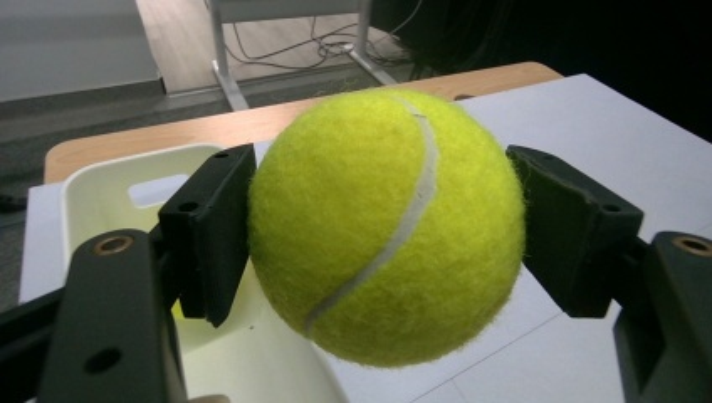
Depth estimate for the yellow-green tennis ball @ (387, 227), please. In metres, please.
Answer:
0.070 m
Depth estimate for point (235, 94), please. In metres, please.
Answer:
1.655 m
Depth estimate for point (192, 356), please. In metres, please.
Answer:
0.241 m
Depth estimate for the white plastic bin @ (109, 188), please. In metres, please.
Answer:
0.244 m
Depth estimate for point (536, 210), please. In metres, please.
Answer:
0.092 m
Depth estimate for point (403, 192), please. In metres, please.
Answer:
0.071 m
